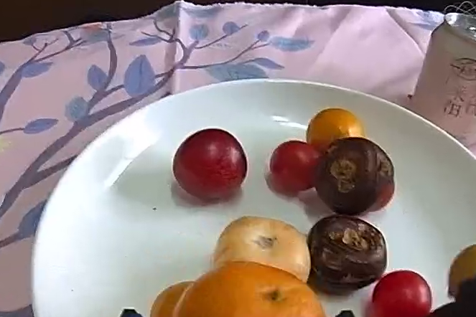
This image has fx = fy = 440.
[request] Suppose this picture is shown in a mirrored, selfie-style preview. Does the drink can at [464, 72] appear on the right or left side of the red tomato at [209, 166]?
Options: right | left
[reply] left
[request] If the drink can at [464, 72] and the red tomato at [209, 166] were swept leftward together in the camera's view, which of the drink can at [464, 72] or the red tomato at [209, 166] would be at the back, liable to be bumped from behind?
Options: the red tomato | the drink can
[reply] the drink can
